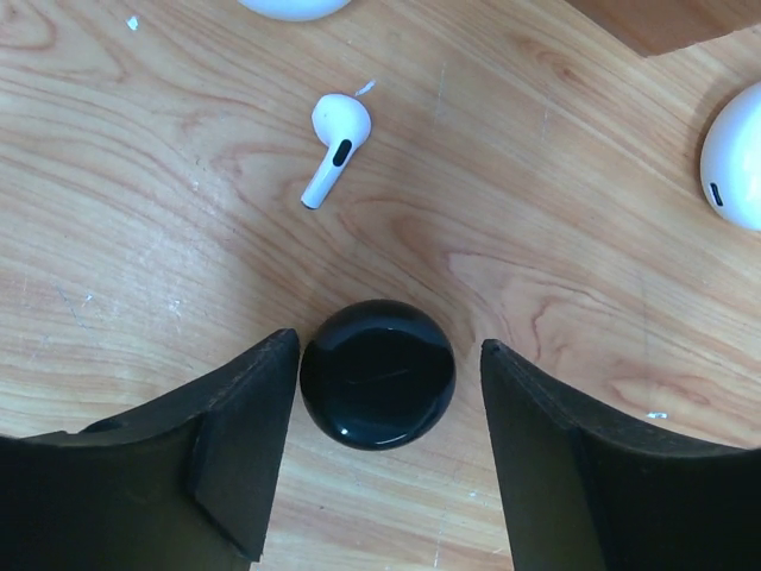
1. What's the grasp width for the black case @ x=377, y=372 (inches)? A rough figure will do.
2
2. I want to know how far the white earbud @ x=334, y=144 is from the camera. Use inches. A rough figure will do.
5
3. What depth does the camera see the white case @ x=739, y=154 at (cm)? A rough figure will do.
14
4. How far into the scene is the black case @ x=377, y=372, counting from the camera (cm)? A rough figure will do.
14
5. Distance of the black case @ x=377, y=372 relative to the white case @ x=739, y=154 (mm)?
132
